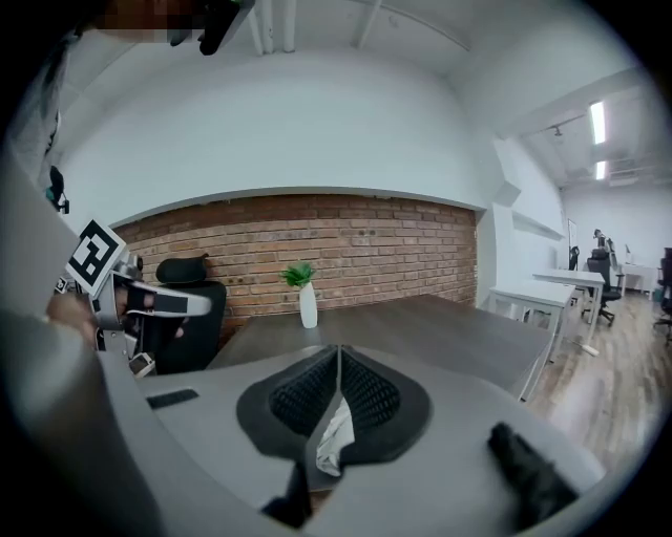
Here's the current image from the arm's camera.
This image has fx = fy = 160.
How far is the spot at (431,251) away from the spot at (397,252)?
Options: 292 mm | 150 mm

292 mm

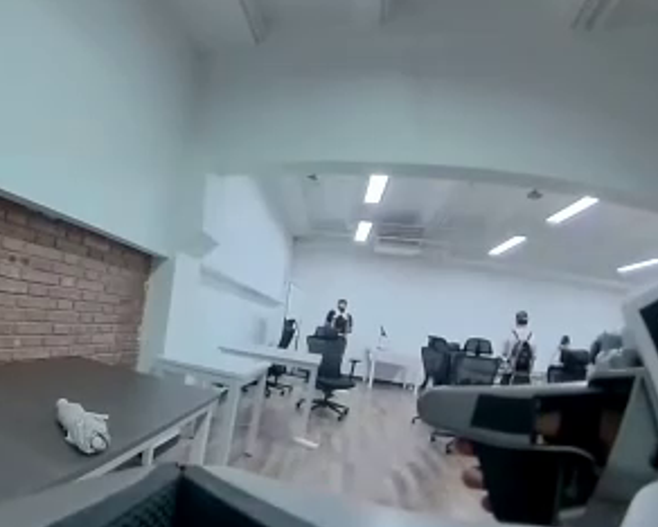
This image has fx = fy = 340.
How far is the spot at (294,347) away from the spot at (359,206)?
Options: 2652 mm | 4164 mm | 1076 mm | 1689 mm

2652 mm

